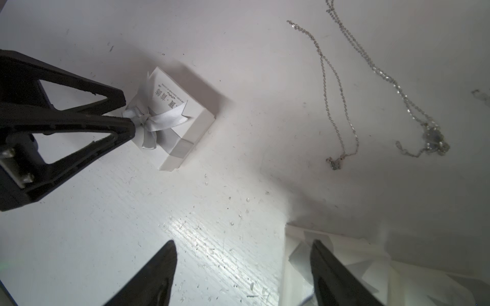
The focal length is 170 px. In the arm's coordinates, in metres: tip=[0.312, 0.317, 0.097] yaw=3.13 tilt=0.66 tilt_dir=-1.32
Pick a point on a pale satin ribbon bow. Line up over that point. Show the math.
Pale satin ribbon bow: pixel (169, 119)
Spot straight below the gripper: (260, 218)
Gap right in the image ≈ -0.086 m
Gap up in the image ≈ 0.091 m
Image right, in the arm's axes = (cos(yaw), sin(yaw)) = (cos(3.13), sin(3.13)) = (-1.000, 0.012)
Image up, in the arm's axes = (-sin(yaw), cos(yaw)) = (-0.012, -1.000)
Move = gap right · image right + gap up · image up = -0.086 · (-1.000, 0.012) + 0.091 · (-0.012, -1.000) = (0.085, -0.092) m
Target = tip + move = (0.312, 0.317) + (0.085, -0.092) = (0.397, 0.225) m
Distance to move = √(0.085² + (-0.092)²) = 0.125 m
Lined up to begin with (within 0.02 m)? 0.125 ≥ 0.02, so no
